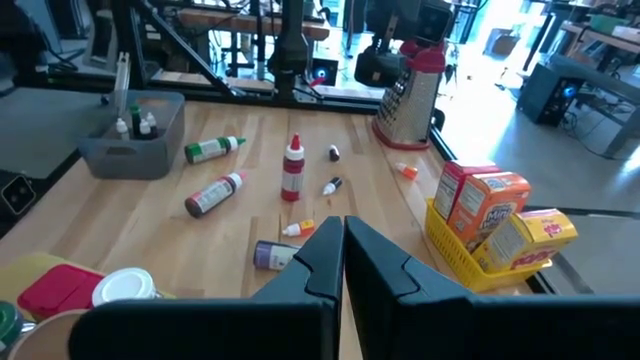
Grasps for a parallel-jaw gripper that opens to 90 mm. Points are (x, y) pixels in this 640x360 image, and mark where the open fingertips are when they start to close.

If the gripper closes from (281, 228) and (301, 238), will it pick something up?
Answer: No

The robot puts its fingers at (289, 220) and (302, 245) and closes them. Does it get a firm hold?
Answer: Yes

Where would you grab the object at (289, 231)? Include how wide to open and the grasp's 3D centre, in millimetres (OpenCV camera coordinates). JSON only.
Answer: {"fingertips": [[292, 218], [305, 245]], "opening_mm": 59, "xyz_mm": [-28, 83, 494]}

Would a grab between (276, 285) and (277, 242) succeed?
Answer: Yes

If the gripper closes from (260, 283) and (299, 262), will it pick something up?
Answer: No

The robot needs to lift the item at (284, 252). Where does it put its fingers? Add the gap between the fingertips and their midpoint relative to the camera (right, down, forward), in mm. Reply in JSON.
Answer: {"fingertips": [[248, 262], [297, 262]], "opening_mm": 65, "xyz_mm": [-60, 115, 436]}

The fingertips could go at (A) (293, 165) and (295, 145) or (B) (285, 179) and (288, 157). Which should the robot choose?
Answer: A

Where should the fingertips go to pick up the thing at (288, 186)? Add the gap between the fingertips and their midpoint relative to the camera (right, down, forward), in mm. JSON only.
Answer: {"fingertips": [[279, 154], [308, 156]], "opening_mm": 46, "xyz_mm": [-37, -34, 515]}

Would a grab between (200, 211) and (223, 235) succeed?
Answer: No

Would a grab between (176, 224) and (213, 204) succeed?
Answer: No

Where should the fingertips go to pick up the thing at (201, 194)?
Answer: [[179, 205], [212, 222]]

